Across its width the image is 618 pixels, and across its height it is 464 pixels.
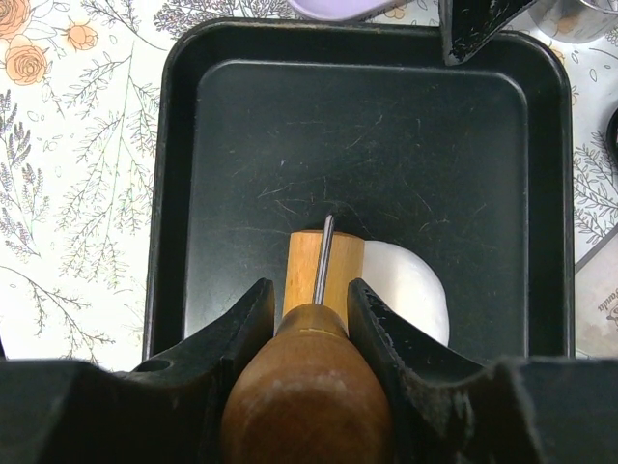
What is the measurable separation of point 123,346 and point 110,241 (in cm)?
6.5

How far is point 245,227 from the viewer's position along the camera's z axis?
10.22 inches

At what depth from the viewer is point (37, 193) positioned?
0.26 metres

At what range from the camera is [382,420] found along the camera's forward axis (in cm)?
6.8

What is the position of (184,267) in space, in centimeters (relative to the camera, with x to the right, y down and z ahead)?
(-7.6, 2.2, 25.6)

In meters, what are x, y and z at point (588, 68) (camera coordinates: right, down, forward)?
(0.184, -0.108, 0.271)

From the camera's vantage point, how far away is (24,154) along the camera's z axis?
0.26 m

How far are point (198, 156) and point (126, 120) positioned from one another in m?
0.05

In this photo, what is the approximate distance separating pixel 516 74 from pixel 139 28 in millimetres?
244

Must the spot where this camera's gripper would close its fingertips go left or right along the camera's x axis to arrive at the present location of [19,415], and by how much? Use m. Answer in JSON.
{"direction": "left", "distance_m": 0.023}

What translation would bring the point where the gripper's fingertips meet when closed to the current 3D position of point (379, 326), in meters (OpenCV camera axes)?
(0.016, 0.002, -0.051)

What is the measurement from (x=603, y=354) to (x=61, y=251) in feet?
1.12

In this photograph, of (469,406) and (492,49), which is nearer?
(469,406)

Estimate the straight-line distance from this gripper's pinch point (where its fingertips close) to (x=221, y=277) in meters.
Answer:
0.12

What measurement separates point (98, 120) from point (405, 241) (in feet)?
0.68

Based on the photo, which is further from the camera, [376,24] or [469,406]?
[376,24]

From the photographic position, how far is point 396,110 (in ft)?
0.88

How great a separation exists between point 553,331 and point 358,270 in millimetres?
126

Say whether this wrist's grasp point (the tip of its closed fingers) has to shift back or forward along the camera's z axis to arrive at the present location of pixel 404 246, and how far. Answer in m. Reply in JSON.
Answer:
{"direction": "forward", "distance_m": 0.110}

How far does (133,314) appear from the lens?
255 mm

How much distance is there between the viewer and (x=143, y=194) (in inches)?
10.29

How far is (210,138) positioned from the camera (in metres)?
0.27

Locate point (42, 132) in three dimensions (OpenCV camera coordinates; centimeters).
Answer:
(-16.9, -6.3, 26.4)

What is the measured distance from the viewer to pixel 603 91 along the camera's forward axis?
0.885ft
